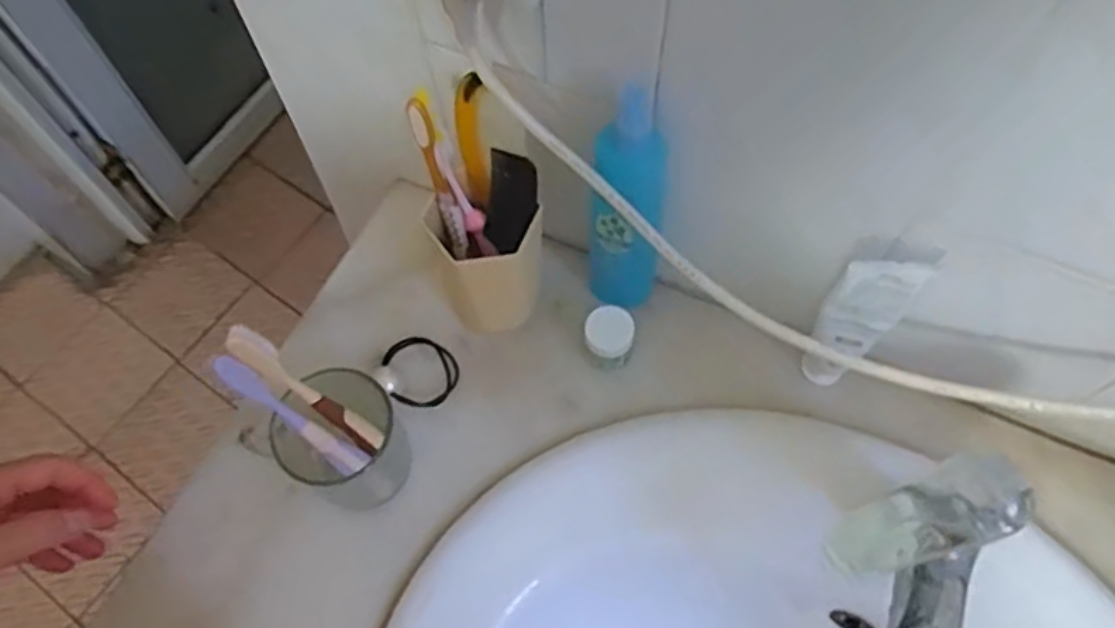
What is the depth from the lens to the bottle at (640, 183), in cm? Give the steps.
Opposite edges: (635, 84), (623, 308)
True span across the view: about 14.4 cm
Apparent span = sqrt((635 - 623)^2 + (308 - 84)^2) = 224 px
Focal length: about 820 px
Depth = focal length * true span / apparent span = 820 * 14.4 / 224 = 52.7 cm
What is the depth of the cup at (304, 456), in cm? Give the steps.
Opposite edges: (267, 441), (409, 441)
True span across the view: about 9.0 cm
Apparent span = 409 - 267 = 142 px
Depth = focal length * true span / apparent span = 820 * 9.0 / 142 = 52.0 cm
